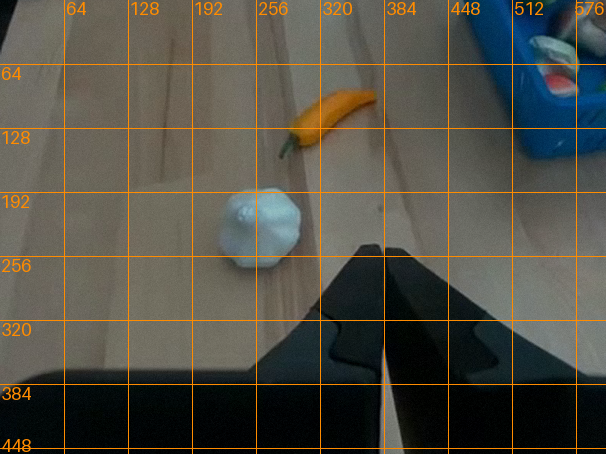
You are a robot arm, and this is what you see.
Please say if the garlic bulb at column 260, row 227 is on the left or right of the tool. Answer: left
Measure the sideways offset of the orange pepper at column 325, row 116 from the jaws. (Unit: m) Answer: 0.018 to the left
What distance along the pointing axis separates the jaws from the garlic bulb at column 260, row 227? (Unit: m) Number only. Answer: 0.092
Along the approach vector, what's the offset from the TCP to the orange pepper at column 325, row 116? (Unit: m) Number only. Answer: 0.155
